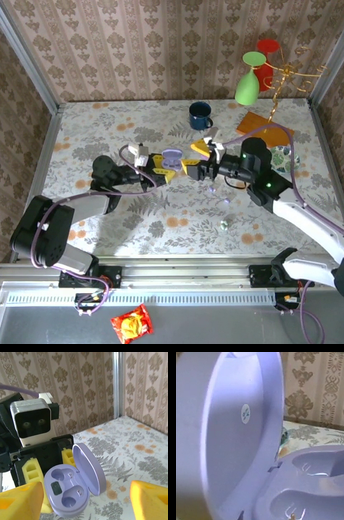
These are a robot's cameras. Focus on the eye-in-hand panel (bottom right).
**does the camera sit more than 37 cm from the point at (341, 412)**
Yes.

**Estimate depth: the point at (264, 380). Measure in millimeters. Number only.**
101

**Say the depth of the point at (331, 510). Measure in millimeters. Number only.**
72

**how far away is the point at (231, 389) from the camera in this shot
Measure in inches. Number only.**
3.3

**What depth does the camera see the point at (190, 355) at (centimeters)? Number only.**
6.1

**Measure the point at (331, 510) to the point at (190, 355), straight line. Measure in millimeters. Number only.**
43

